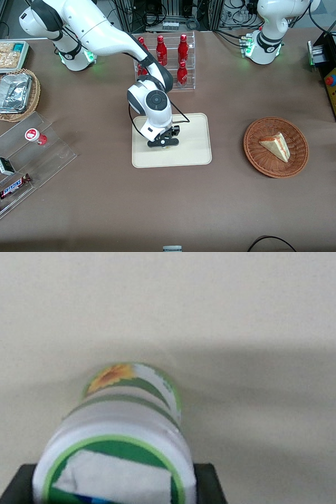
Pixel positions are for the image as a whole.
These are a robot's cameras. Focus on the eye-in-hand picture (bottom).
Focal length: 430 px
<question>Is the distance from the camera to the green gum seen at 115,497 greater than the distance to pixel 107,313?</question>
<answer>no</answer>
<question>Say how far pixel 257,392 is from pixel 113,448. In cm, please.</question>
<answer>about 11 centimeters</answer>
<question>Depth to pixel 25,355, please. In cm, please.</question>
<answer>about 22 centimeters</answer>
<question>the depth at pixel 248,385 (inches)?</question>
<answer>about 9 inches</answer>
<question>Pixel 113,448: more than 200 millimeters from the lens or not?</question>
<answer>no</answer>
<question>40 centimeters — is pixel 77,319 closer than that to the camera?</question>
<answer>yes</answer>
